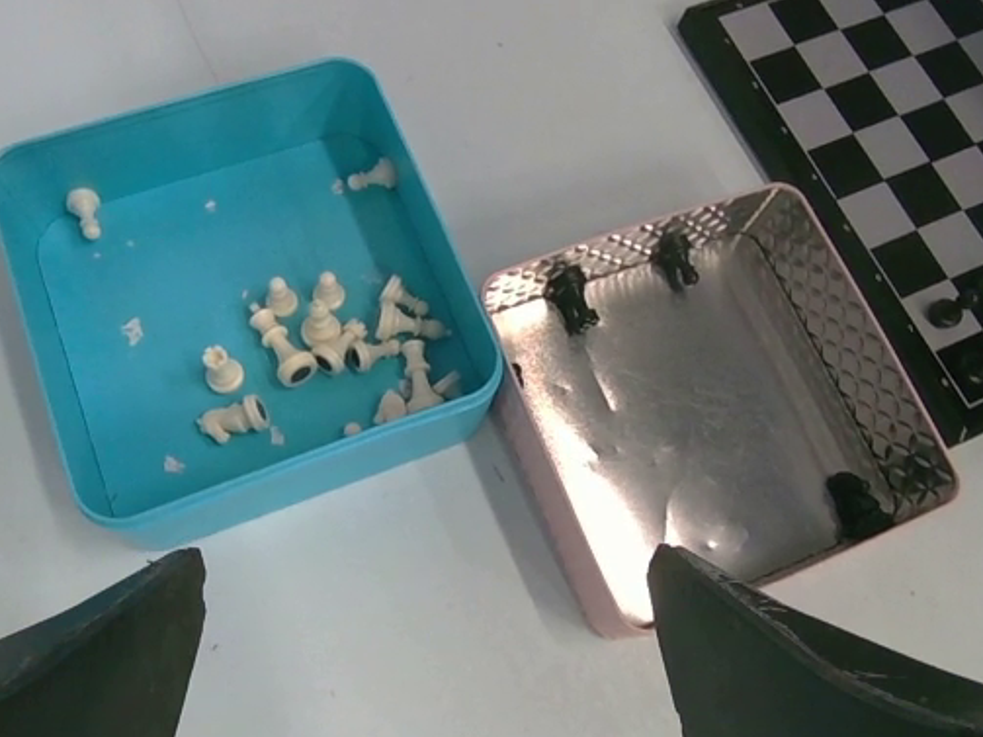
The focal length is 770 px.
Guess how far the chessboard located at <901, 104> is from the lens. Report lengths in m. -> 0.424 meters
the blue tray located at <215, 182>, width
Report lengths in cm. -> 18.7 centimeters
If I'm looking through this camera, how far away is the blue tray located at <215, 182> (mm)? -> 395 millimeters
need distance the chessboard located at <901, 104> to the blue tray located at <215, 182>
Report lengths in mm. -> 381 millimeters
